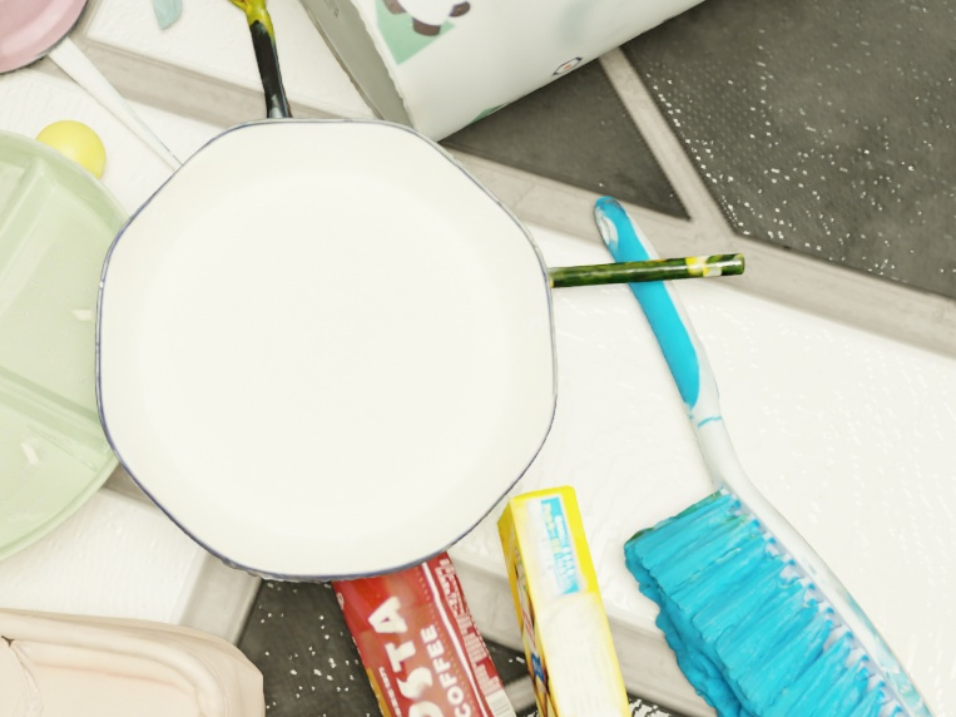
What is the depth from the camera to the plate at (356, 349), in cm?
51.6
